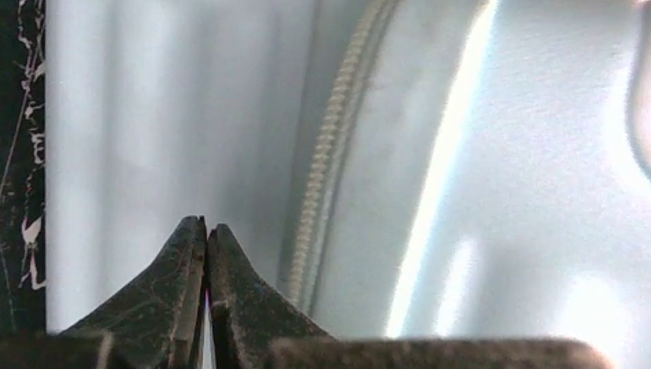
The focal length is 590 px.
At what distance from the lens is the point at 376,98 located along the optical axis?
0.333 feet

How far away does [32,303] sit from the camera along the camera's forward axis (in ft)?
0.692

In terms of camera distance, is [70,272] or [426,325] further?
[70,272]

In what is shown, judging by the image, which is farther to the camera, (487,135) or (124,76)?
(124,76)

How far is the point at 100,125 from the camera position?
0.163m

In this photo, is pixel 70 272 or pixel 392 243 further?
pixel 70 272

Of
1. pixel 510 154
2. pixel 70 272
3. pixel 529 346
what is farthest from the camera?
pixel 70 272

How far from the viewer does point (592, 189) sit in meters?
0.095

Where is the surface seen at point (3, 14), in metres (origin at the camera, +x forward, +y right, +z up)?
(0.165, -0.098, 0.052)

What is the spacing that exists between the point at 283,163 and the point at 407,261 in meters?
0.050

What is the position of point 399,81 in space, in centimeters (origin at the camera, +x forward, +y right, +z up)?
(10.1, 1.2, 1.7)

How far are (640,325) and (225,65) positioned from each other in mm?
97

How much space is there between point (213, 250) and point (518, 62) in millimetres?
64

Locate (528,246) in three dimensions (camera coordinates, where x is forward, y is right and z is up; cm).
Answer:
(9.9, 3.0, -0.9)

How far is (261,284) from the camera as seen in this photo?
9.9cm

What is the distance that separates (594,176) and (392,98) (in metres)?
0.031

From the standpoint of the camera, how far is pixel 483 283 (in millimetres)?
102

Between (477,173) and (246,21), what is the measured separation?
0.069 meters

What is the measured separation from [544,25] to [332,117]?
0.036m

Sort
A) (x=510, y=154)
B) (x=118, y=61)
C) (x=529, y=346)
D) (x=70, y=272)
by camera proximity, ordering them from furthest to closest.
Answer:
(x=70, y=272) → (x=118, y=61) → (x=510, y=154) → (x=529, y=346)

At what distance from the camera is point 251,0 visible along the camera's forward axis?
0.137 meters

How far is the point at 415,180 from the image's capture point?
9.9 cm

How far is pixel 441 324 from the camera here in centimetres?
10.5
